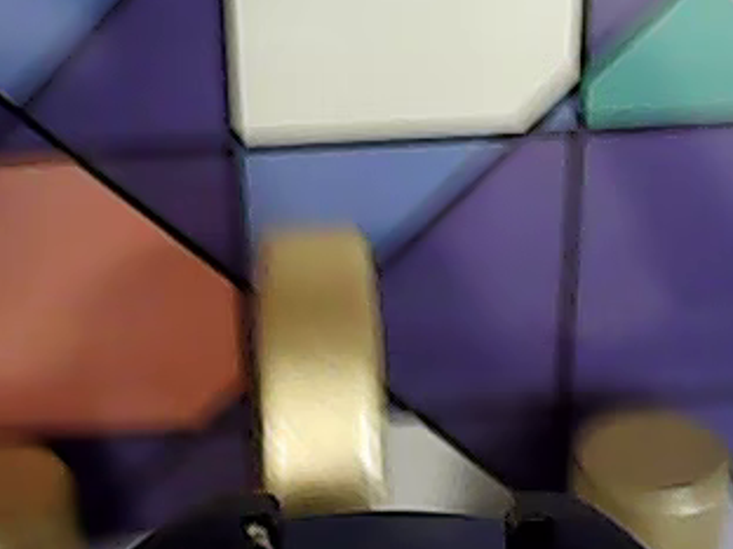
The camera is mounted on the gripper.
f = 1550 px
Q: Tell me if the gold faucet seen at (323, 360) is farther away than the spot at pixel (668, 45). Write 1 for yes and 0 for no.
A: 0
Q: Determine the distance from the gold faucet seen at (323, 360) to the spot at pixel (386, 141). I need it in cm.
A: 6.8
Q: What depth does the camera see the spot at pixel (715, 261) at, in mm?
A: 279
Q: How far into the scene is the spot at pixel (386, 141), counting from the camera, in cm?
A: 26.2
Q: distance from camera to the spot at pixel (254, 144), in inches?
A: 10.3
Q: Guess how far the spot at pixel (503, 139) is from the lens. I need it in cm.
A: 26.3
